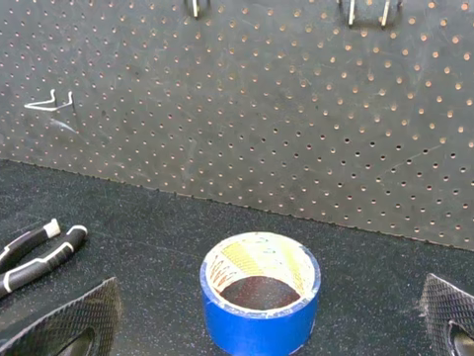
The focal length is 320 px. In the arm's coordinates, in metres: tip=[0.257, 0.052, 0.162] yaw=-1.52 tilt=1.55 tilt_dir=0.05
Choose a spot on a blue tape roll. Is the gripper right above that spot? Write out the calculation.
Blue tape roll: at (250, 331)
Spot straight below the gripper: below the picture
Error right in the picture ≈ -0.010 m
Error up in the picture ≈ 0.071 m
Picture right, in the arm's axes = (cos(yaw), sin(yaw)) = (cos(-1.52), sin(-1.52)) = (0.051, -0.999)
Picture up, in the arm's axes = (-sin(yaw), cos(yaw)) = (0.999, 0.051)
Move = error right × picture right + error up × picture up = -0.010 × (0.051, -0.999) + 0.071 × (0.999, 0.051) = (0.070, 0.014) m
Target = tip + move = (0.257, 0.052) + (0.070, 0.014) = (0.327, 0.066) m
Length of the move = √(0.070² + 0.014²) = 0.071 m
Lined up (within 0.02 m)? 0.071 ≥ 0.02, so no
